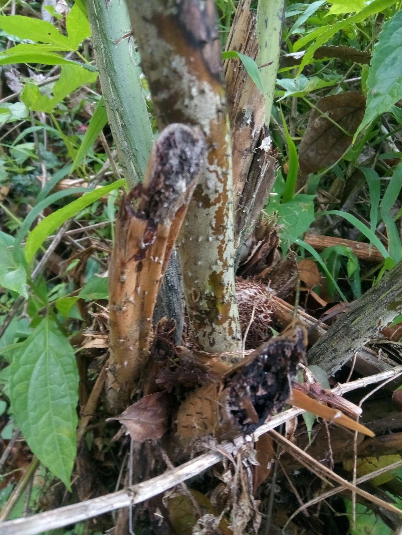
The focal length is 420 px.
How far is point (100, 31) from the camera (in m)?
0.33
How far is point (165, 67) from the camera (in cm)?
22.3
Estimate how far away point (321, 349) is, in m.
0.40
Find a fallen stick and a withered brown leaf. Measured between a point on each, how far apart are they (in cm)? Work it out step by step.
Fallen stick: at (350, 243), depth: about 54.2 cm
Withered brown leaf: at (327, 132), depth: about 55.5 cm
Offset in the image plane: about 14.8 cm
Depth offset = 55.5 - 54.2 = 1.3 cm
Total distance = sqrt(offset in the image plane^2 + depth offset^2) = sqrt(14.8^2 + 1.3^2) = 14.9 cm
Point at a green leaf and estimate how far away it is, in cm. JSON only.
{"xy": [47, 397], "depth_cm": 38.1}
